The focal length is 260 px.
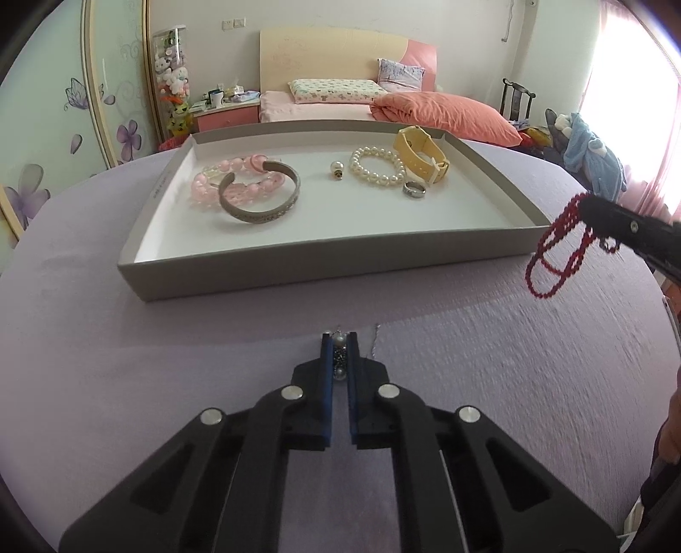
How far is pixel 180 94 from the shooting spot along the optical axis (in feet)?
4.12

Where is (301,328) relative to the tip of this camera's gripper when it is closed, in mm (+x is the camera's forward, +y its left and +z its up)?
(7, 20, 8)

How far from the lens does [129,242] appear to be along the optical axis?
0.12 metres

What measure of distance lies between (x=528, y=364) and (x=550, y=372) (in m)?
0.02

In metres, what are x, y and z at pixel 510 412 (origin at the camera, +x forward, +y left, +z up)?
(0.110, -0.097, -0.076)

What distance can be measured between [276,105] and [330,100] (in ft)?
1.14

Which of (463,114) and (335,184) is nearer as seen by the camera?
(335,184)

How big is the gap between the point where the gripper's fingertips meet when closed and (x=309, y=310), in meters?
0.03

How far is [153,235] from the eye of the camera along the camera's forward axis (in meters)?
0.15

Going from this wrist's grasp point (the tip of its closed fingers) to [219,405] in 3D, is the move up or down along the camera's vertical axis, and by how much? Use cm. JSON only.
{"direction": "down", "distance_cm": 2.7}

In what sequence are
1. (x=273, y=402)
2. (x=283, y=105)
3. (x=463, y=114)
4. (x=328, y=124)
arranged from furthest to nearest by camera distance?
(x=283, y=105)
(x=463, y=114)
(x=328, y=124)
(x=273, y=402)

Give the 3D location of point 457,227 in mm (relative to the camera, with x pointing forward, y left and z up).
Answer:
(205, -101, 43)

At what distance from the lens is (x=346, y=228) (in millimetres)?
189

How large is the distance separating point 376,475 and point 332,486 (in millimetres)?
20

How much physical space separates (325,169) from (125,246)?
0.19 m

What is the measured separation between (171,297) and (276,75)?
2.06 metres

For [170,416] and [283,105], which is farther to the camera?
[283,105]

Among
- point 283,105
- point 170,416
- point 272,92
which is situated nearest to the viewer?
point 170,416

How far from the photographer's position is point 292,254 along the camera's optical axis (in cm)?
13.2

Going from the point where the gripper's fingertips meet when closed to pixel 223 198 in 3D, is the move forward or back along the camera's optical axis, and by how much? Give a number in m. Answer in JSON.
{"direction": "forward", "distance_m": 0.050}

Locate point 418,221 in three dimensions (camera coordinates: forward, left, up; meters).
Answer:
(0.203, -0.064, 0.045)

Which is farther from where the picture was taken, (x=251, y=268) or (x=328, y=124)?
(x=328, y=124)

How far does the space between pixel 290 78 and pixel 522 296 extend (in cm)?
210.0

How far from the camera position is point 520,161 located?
0.38 m

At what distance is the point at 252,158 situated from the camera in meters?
0.23

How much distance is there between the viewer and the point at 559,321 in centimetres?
15.2

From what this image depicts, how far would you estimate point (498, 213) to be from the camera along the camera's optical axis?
0.23 metres
